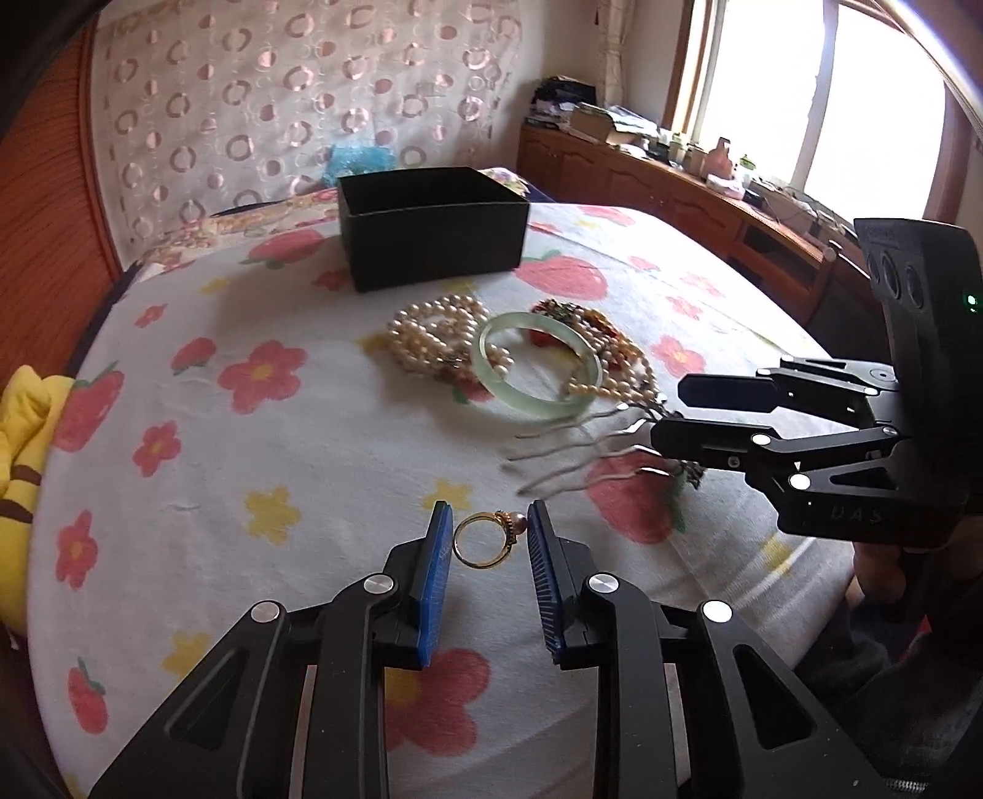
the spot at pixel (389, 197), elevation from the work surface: 3.0 cm.
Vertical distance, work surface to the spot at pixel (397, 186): 4.1 cm.
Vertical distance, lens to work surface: 13.4 cm.
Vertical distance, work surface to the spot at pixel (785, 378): 5.1 cm.
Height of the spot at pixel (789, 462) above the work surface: 5.9 cm.
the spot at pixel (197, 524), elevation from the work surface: 0.0 cm.
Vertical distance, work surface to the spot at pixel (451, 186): 3.7 cm.
